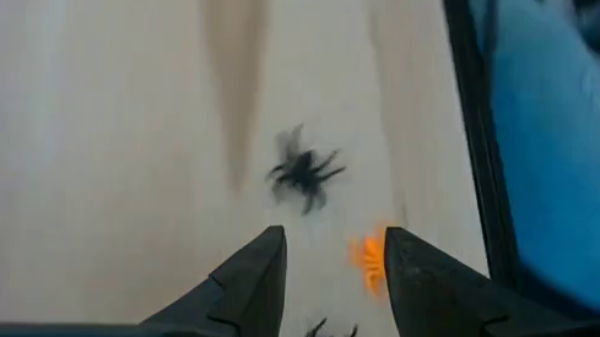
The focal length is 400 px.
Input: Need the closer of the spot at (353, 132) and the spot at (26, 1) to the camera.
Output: The spot at (26, 1)
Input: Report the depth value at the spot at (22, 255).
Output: About 12.0 centimetres
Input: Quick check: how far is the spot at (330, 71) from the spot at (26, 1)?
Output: About 11.9 centimetres
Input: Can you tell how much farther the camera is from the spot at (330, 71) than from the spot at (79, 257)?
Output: About 5.9 centimetres
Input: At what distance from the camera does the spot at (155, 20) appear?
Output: About 15.6 centimetres
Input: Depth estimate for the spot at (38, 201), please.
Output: About 12.5 centimetres
